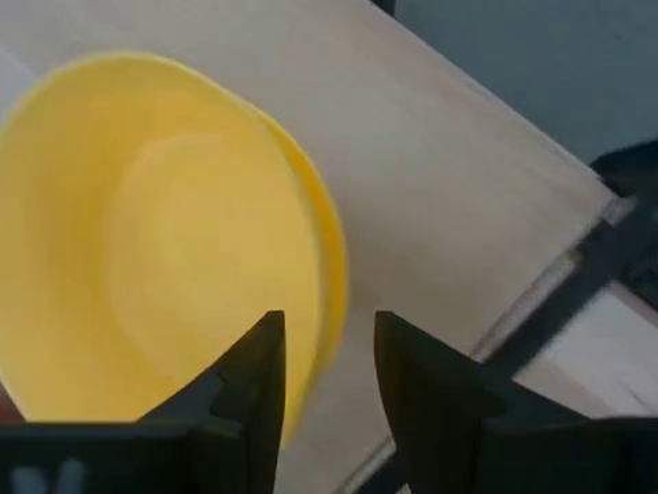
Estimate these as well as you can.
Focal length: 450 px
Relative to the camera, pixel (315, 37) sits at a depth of 17.2 cm.
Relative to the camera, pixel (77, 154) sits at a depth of 13.6 cm.
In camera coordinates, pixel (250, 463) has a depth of 5.9 cm.
